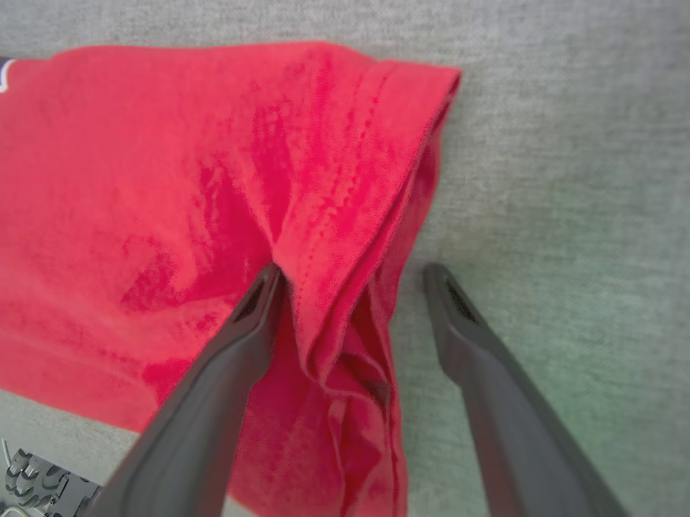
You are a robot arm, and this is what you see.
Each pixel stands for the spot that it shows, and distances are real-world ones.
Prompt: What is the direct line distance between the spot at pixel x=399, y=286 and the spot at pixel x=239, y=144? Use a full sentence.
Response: The 3D distance between the spot at pixel x=399, y=286 and the spot at pixel x=239, y=144 comes to 2.3 inches.

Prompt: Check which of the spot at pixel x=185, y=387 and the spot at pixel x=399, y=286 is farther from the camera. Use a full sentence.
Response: Depth comparison of the spot at pixel x=185, y=387 and the spot at pixel x=399, y=286: the farther is the spot at pixel x=399, y=286.

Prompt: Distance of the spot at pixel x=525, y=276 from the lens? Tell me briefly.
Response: The depth of the spot at pixel x=525, y=276 is 3.4 inches.

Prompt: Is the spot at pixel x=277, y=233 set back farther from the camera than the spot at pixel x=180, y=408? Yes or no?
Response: Yes.

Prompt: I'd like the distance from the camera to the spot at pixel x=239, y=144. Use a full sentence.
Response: Looking through the camera, the spot at pixel x=239, y=144 is about 3.7 inches away.

